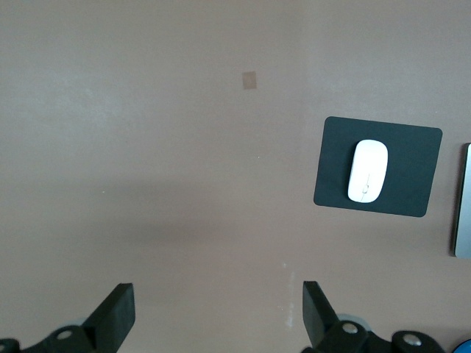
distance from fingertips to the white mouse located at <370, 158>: 42 cm.
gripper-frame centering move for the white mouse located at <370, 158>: Right: 24 cm and up: 7 cm.
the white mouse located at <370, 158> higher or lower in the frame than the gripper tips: Higher.
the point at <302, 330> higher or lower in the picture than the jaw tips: Lower.
